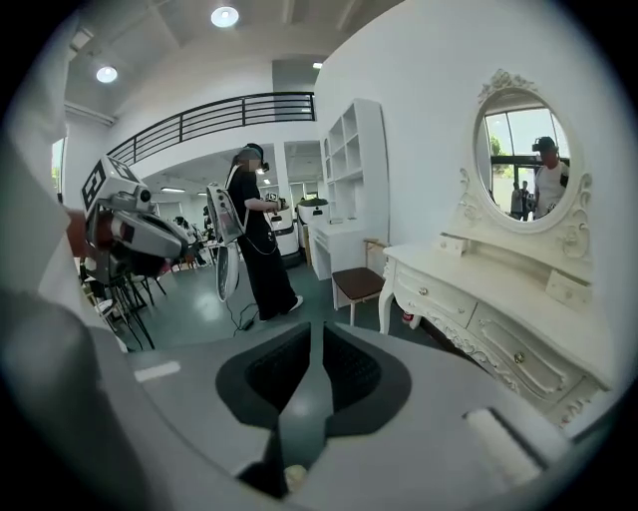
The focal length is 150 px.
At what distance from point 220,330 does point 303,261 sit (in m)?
1.653

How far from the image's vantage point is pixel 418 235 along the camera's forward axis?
770 millimetres

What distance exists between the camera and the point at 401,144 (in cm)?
71.4

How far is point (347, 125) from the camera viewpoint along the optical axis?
1093mm

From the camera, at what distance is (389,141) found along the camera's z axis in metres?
0.805

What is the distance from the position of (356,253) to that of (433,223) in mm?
566

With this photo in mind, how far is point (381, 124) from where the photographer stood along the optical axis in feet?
2.740

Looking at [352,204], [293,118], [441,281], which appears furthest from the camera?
[293,118]

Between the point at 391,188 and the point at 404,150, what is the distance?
10.60 inches

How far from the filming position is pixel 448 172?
48.9cm

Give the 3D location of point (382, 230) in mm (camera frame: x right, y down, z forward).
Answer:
(465, -179, 1069)

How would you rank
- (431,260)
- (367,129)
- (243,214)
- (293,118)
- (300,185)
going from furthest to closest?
(300,185) → (293,118) → (243,214) → (367,129) → (431,260)

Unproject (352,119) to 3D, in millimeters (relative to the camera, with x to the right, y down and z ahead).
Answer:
(290, -1208, 1069)

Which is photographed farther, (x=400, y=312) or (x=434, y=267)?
(x=400, y=312)

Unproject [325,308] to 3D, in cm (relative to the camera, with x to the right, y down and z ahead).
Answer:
(5.8, 57.3, 152.1)

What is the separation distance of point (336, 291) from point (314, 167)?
3060mm

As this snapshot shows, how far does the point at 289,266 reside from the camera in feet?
8.243

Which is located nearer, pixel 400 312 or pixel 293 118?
pixel 400 312

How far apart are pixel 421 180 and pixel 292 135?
2587 millimetres

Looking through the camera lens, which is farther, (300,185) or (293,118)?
(300,185)

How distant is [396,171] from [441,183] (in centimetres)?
36.2

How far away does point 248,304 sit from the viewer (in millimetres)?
1751

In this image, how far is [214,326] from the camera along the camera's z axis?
1.406m
